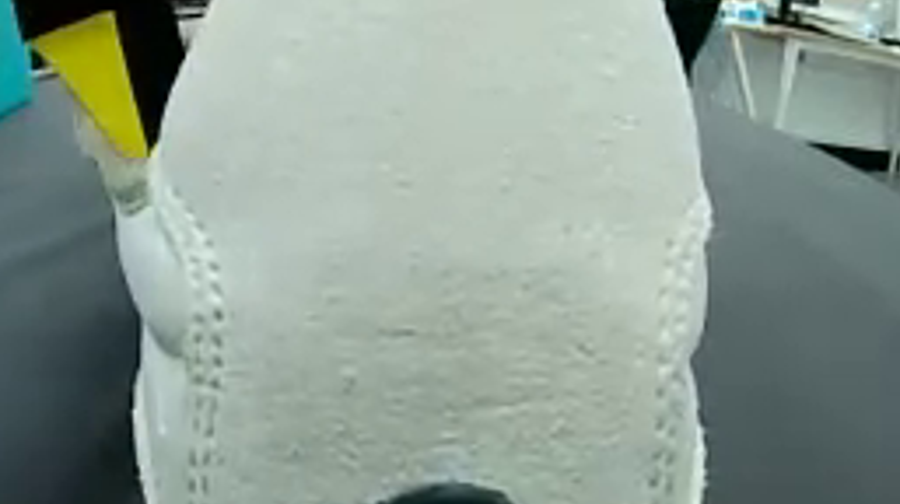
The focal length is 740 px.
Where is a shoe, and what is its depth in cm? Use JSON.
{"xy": [432, 187], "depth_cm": 7.1}
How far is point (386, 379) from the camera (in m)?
0.072
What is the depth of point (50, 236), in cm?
30.9
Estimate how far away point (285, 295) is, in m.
0.072
